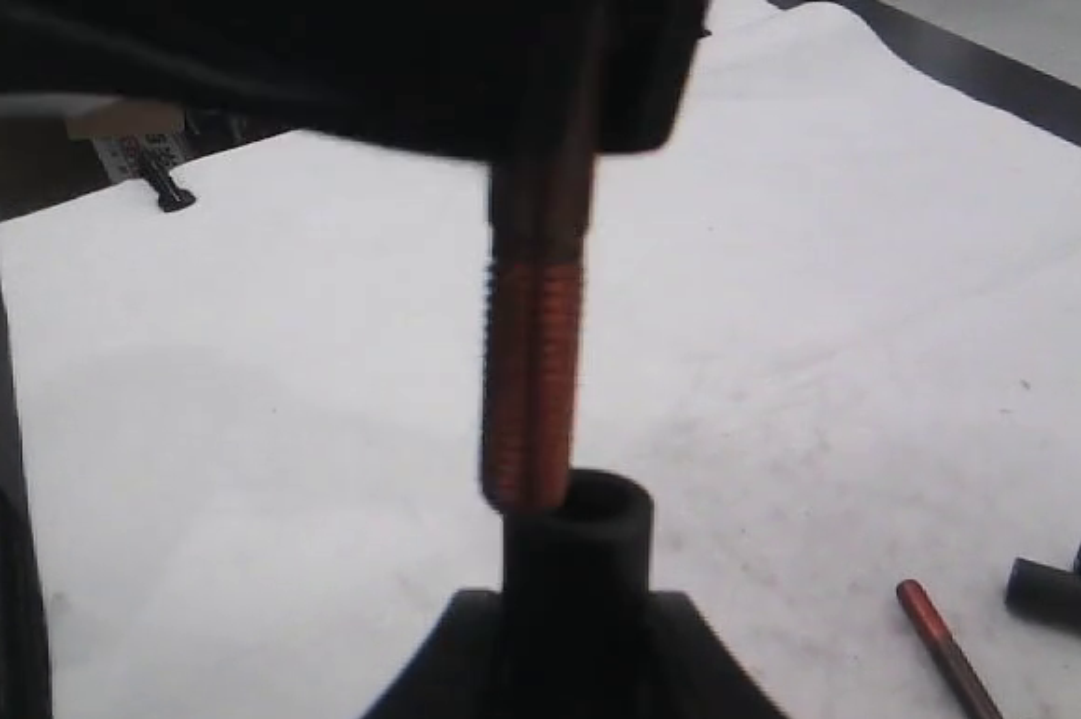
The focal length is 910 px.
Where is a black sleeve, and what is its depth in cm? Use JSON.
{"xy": [574, 617], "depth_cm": 10.3}
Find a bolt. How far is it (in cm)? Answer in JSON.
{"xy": [964, 680], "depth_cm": 30.7}
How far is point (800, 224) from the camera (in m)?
0.523
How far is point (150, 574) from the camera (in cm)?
38.4
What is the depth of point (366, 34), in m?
0.074
